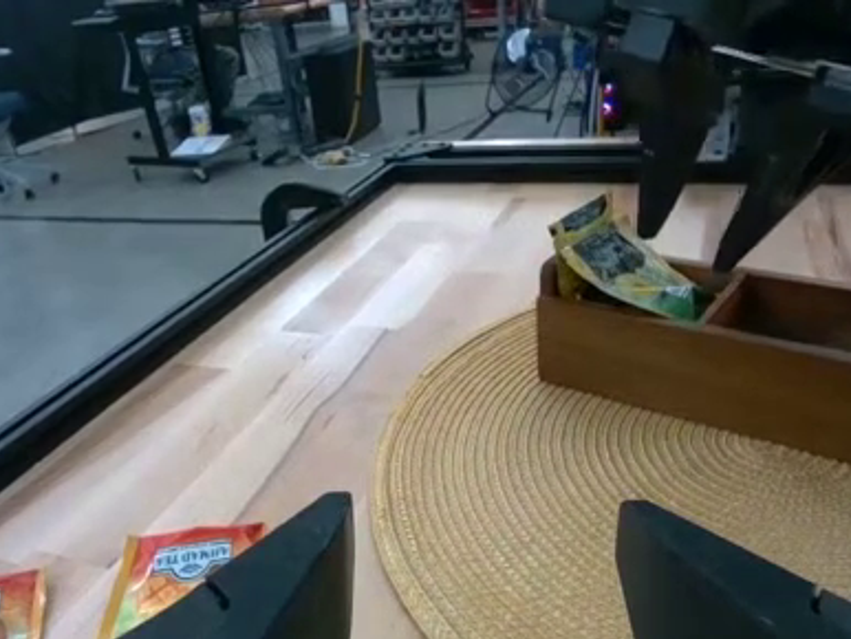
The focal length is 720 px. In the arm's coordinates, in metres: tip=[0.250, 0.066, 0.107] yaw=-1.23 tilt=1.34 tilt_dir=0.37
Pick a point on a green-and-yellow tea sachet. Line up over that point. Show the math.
Green-and-yellow tea sachet: pixel (611, 256)
Where the gripper would land: below the image
Gap right in the image ≈ 0.074 m
Gap up in the image ≈ 0.259 m
Image right, in the arm's axes = (cos(yaw), sin(yaw)) = (cos(-1.23), sin(-1.23)) = (0.334, -0.942)
Image up, in the arm's axes = (-sin(yaw), cos(yaw)) = (0.942, 0.334)
Move = gap right × image right + gap up × image up = 0.074 × (0.334, -0.942) + 0.259 × (0.942, 0.334) = (0.269, 0.017) m
New position = tip + move = (0.250, 0.066) + (0.269, 0.017) = (0.519, 0.083) m
Length of the move = √(0.269² + 0.017²) = 0.270 m
Lined up already (within 0.02 m)? 0.270 ≥ 0.02, so no
